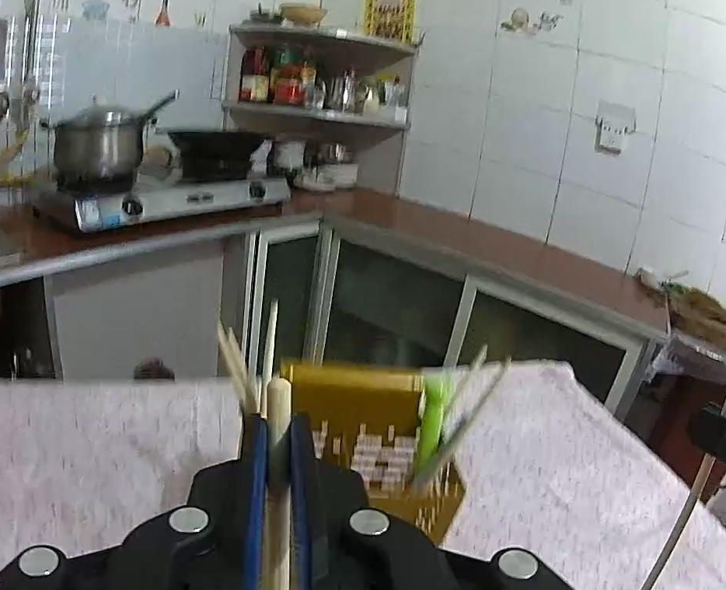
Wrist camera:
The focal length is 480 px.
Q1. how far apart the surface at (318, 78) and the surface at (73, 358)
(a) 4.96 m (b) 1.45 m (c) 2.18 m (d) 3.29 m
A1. (b) 1.45 m

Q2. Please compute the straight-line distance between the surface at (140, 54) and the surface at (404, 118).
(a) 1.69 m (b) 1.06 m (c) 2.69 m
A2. (b) 1.06 m

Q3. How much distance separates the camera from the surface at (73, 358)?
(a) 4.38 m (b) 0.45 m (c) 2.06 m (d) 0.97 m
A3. (d) 0.97 m

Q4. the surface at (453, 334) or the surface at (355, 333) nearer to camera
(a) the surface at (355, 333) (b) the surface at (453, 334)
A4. (b) the surface at (453, 334)

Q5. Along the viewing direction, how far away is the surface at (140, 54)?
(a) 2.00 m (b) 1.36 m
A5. (b) 1.36 m

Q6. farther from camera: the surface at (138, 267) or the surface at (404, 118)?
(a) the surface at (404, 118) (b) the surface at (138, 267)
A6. (a) the surface at (404, 118)

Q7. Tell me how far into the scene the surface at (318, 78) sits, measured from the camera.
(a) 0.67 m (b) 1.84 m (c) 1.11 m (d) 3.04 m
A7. (b) 1.84 m

